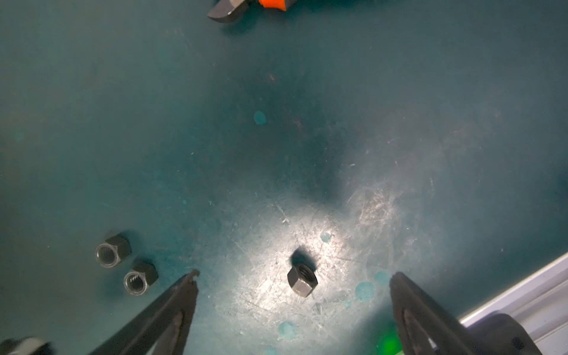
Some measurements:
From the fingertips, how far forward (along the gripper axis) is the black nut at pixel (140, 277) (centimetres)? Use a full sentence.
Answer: Only counting the approach direction, the black nut at pixel (140, 277) is forward of the fingertip plane by 5.7 centimeters.
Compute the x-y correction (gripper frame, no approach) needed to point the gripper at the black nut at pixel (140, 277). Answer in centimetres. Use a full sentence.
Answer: The sideways and vertical offset from the gripper's axis to the black nut at pixel (140, 277) is 13.2 centimeters to the left and 6.9 centimeters down.
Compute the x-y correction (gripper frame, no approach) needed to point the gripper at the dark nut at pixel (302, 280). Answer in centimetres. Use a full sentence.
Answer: In the tool frame, pointing the fingers straight at the dark nut at pixel (302, 280) calls for a shift of 0.8 centimeters to the right and 4.5 centimeters down.
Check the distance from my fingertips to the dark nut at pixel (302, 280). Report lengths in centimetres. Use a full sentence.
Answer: The dark nut at pixel (302, 280) sits 5.8 centimeters from the gripper's fingertips.
